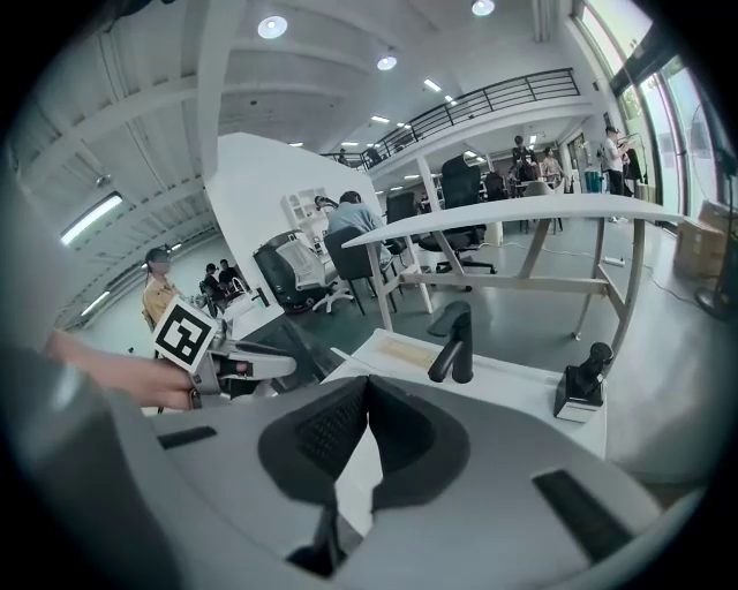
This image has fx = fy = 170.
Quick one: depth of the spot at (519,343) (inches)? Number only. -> 29.7
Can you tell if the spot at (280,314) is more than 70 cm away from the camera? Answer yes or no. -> yes
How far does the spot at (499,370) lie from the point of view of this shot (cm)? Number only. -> 28.7
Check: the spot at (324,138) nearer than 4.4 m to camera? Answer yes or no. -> no
